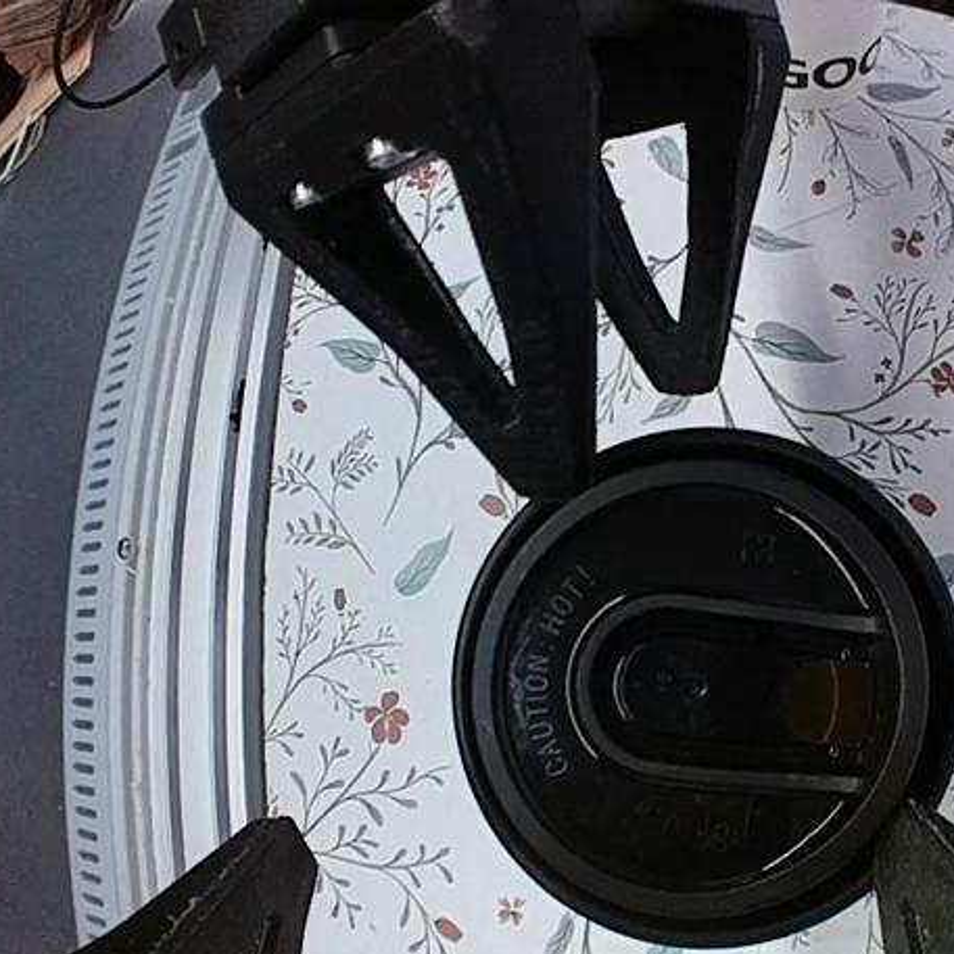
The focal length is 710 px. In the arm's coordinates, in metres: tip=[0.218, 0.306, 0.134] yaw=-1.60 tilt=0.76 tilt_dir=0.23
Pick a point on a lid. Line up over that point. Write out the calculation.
Lid: pixel (702, 700)
Going straight down, the gripper lands at: (594, 855)
Error right in the image ≈ 0.016 m
Error up in the image ≈ 0.022 m
Image right, in the arm's axes = (cos(yaw), sin(yaw)) = (cos(-1.60), sin(-1.60)) = (-0.029, -1.000)
Image up, in the arm's axes = (-sin(yaw), cos(yaw)) = (1.000, -0.029)
Move = error right · image right + error up · image up = 0.016 · (-0.029, -1.000) + 0.022 · (1.000, -0.029) = (0.022, -0.017) m
New position = tip + move = (0.218, 0.306) + (0.022, -0.017) = (0.240, 0.289) m
Distance to move = √(0.022² + (-0.017)²) = 0.028 m
Lined up before the move (within 0.02 m)? 0.028 ≥ 0.02, so no
